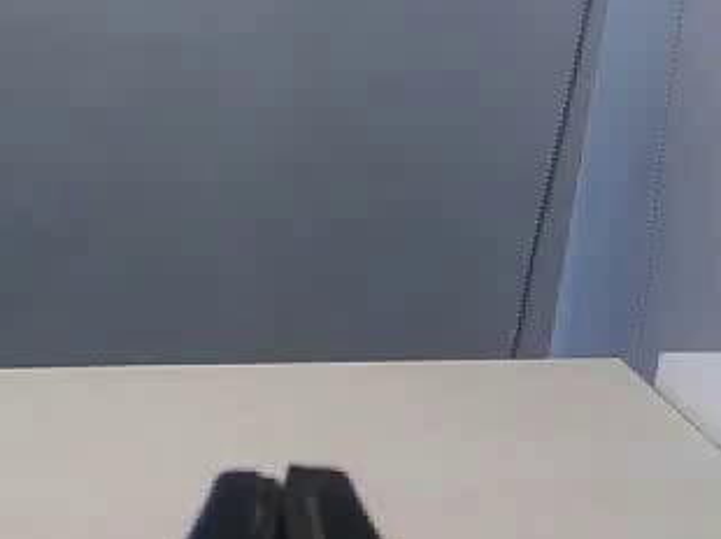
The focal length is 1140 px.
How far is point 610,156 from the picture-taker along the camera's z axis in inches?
39.57

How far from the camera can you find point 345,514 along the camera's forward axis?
0.342ft

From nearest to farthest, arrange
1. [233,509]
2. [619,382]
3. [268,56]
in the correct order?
[233,509]
[619,382]
[268,56]

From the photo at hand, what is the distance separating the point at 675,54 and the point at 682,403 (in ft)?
1.233

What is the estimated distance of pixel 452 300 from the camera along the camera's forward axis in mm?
1030

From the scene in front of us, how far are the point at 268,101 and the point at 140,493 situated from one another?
1.433ft

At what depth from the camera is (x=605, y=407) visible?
66.7 centimetres

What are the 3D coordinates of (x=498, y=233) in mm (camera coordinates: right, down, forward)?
(121, -32, 1018)

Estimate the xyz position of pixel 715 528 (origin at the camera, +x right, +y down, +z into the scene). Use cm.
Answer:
(16.6, 12.2, 55.6)

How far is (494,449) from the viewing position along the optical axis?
614 millimetres

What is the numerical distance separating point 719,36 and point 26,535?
67.0cm

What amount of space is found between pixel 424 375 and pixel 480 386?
3.5 cm

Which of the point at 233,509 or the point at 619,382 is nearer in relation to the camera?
the point at 233,509

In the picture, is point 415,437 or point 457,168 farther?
point 457,168

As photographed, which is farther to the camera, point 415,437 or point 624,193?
point 624,193

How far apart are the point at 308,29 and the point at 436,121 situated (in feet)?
0.453

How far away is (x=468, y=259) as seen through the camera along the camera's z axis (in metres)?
1.019

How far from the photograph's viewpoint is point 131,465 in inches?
22.51

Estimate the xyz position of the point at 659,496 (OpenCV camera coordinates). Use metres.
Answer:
(0.146, 0.111, 0.579)

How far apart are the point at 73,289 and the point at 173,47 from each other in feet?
0.699

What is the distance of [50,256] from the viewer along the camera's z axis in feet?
2.968

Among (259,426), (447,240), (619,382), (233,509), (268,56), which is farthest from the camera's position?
(447,240)

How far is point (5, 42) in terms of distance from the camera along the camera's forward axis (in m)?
0.836
